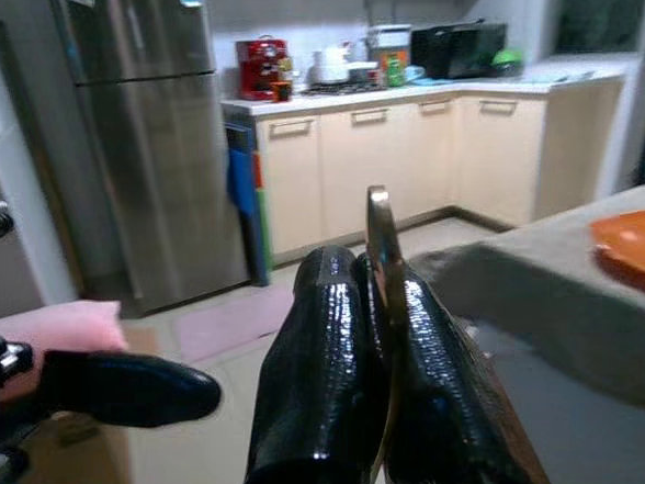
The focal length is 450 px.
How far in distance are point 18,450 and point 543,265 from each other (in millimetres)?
392

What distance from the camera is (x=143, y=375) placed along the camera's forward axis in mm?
175

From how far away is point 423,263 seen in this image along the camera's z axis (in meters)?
0.517

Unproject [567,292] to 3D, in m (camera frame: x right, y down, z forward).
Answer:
(0.206, 0.042, 0.369)

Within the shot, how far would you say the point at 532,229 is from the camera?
1.594 ft

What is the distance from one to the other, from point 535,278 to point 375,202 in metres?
0.368

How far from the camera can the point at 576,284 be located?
1.192 ft

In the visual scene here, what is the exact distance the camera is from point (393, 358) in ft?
0.209

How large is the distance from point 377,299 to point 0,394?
17.4 centimetres

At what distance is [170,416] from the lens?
0.176 meters

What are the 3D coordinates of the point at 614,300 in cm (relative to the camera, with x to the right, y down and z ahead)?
(22.5, 4.5, 33.8)

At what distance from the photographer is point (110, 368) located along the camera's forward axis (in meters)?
0.177

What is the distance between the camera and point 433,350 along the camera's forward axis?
0.204 ft

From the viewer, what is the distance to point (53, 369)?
0.184m

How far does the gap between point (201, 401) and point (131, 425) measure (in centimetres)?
3.3

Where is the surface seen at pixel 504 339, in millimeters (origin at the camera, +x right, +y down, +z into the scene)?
(178, 96, 432)
